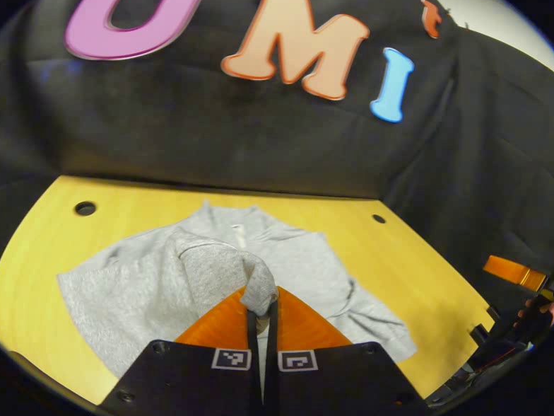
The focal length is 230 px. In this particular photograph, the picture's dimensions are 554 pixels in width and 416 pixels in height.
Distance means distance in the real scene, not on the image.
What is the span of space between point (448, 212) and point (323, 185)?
1.787 ft

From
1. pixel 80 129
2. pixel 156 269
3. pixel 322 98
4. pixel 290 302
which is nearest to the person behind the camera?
pixel 290 302

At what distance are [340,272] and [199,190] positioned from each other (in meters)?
0.395

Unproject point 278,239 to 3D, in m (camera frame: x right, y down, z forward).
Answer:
(0.003, 0.075, 0.467)

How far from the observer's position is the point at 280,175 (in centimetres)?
58.8

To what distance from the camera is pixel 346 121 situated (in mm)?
558

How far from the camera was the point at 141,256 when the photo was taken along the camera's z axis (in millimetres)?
283

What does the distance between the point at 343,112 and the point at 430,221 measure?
635mm

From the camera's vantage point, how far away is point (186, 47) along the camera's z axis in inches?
11.66

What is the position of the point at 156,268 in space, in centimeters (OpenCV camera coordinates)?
(-15.7, 9.3, 25.9)

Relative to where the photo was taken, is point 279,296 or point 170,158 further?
point 170,158

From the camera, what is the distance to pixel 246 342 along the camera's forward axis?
0.265 ft

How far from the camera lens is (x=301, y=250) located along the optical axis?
0.443 meters

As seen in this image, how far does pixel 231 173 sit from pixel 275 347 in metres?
0.496

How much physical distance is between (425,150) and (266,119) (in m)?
0.682

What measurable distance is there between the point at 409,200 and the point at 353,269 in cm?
60.4

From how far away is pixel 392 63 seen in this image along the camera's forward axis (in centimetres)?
47.1

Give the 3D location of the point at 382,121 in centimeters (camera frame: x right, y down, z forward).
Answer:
(33.4, -29.9, 60.2)

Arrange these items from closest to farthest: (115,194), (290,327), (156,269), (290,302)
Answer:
(290,327) < (290,302) < (156,269) < (115,194)

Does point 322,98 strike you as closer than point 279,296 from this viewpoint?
No

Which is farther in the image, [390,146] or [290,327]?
[390,146]

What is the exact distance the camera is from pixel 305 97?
1.556 feet

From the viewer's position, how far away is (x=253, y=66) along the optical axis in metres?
0.375
